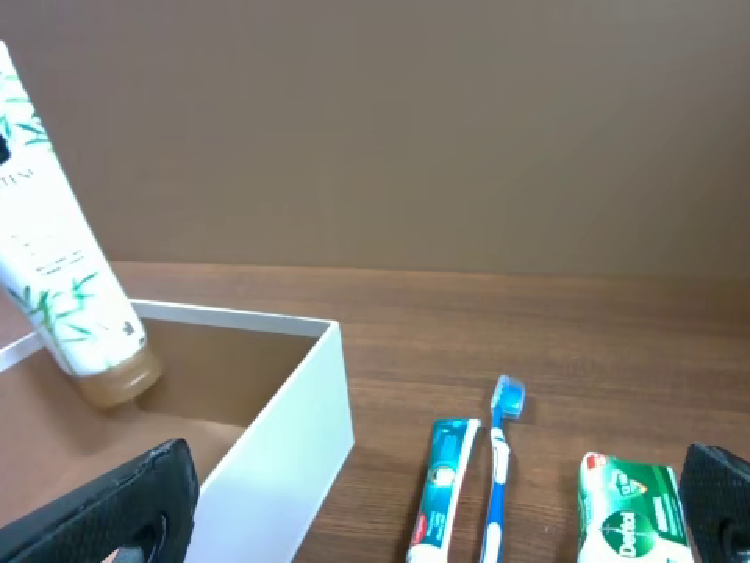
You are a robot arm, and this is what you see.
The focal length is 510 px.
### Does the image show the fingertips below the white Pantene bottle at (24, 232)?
Yes.

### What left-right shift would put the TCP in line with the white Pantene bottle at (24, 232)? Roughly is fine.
Left by 23 centimeters.

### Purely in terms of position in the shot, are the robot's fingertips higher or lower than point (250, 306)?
Lower.

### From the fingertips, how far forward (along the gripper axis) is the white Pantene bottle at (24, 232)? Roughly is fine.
About 18 centimeters.

